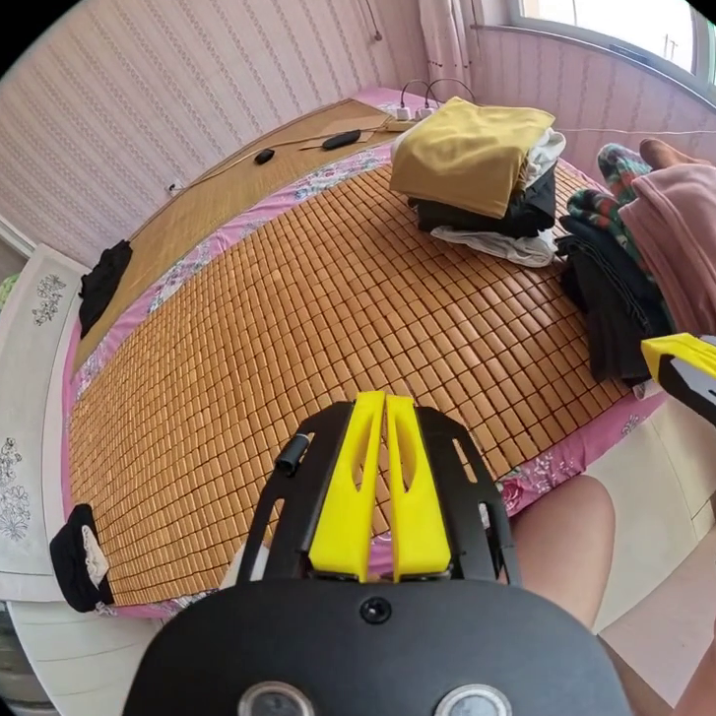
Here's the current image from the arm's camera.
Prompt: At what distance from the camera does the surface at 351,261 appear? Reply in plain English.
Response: Roughly 0.569 m from the viewpoint.

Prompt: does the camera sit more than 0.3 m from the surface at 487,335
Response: yep

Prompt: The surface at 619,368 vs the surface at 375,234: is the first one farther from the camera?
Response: nope

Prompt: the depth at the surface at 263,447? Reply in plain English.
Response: I'd say 0.458 m.

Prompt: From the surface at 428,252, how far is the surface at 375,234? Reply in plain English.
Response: Estimated: 0.134 m.

